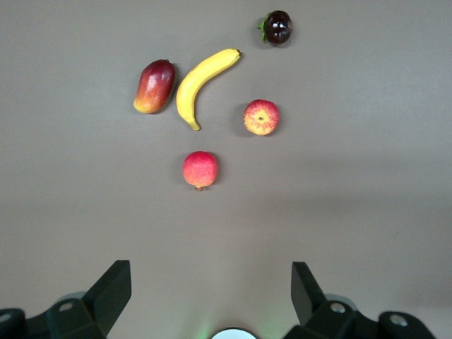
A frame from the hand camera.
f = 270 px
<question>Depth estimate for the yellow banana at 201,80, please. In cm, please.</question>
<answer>57.4 centimetres.</answer>
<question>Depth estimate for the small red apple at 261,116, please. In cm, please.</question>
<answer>55.2 centimetres.</answer>
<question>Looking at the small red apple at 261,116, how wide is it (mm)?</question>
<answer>71 millimetres.</answer>
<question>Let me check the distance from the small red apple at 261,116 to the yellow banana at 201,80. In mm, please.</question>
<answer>149 millimetres.</answer>
